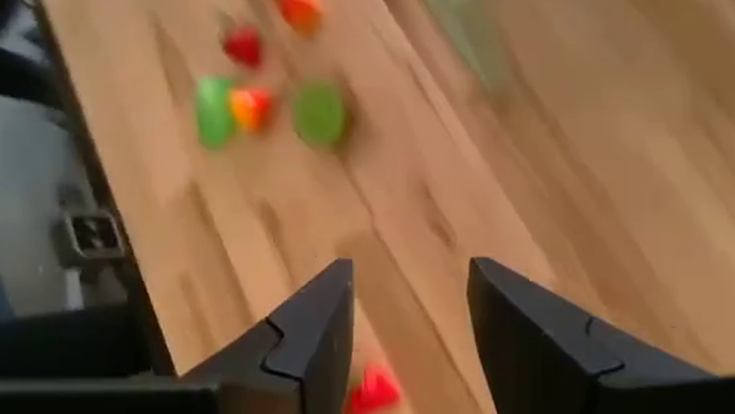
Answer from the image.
Operator: Taking the point at (491, 249) as the closer one, how much farther is the point at (320, 176), in cm?
Robot: 5.6
Operator: How far back from the lens is the point at (460, 222), in cm?
Robot: 33.1
Operator: distance camera the point at (382, 249)
Answer in cm.
Robot: 35.2
Operator: For this image, determine the depth of the point at (156, 110). Answer in cm.
Robot: 45.2
Operator: Check which of the point at (370, 336) and the point at (610, 76) is farther from the camera.
Robot: point at (370, 336)
